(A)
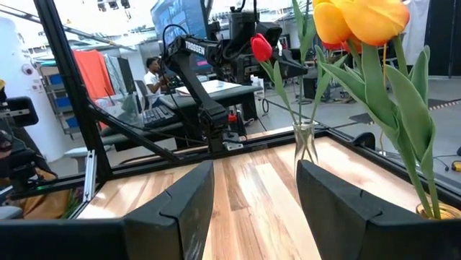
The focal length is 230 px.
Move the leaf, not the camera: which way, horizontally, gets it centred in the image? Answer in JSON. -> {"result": "left"}
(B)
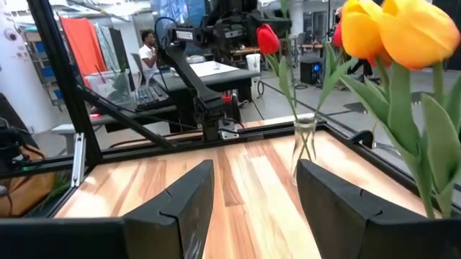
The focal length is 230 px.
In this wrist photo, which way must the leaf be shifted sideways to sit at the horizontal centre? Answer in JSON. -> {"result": "left"}
